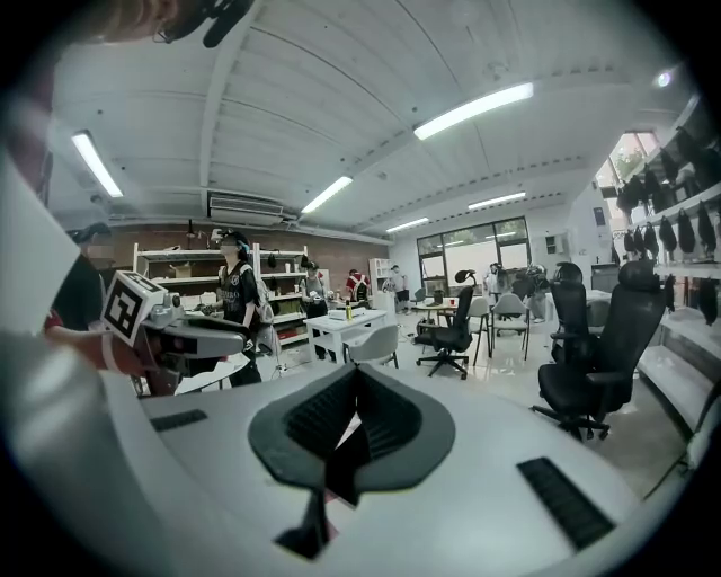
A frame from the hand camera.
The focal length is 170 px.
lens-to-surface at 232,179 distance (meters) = 1.96
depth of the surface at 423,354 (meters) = 2.26
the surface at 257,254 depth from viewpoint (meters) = 2.63
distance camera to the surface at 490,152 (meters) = 1.76
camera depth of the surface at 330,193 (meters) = 2.29
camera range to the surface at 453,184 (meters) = 2.77
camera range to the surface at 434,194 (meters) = 3.21
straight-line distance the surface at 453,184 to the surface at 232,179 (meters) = 3.81
